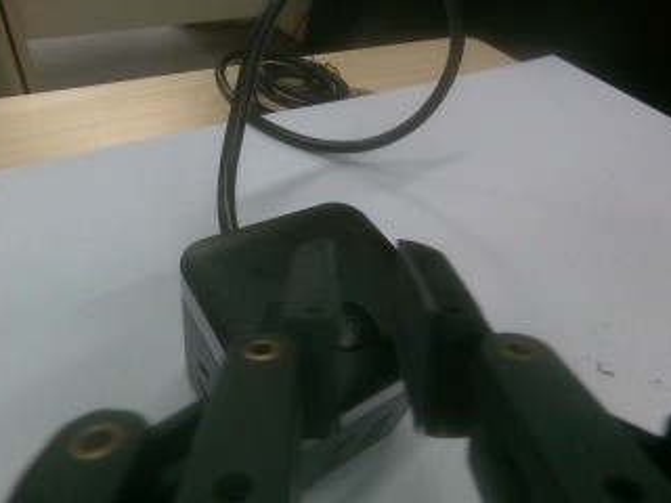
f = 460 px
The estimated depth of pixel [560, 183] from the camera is 298mm.
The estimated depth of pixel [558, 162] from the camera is 317mm.
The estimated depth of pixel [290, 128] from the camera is 280mm.
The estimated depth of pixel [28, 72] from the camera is 1210mm.
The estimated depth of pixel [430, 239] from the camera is 232mm.
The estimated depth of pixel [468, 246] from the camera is 235mm.
